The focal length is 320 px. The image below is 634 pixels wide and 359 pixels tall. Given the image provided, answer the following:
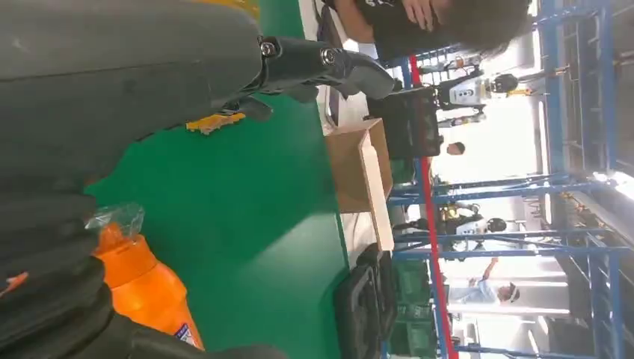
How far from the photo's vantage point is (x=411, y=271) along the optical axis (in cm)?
276.9

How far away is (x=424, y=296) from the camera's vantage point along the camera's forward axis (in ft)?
9.004

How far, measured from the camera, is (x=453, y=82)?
10.162ft

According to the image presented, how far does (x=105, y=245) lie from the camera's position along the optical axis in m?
0.244
